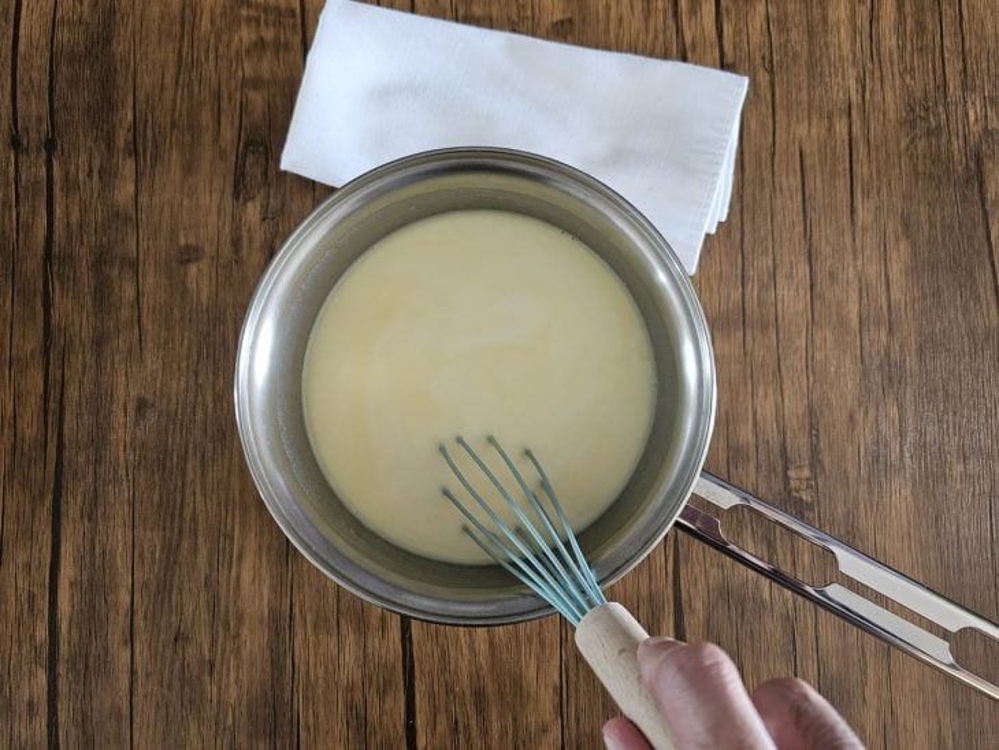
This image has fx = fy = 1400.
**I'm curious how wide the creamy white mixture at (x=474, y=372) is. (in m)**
approx. 0.151 m

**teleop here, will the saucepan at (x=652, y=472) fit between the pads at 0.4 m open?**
yes

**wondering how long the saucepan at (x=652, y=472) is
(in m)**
approx. 0.337 m

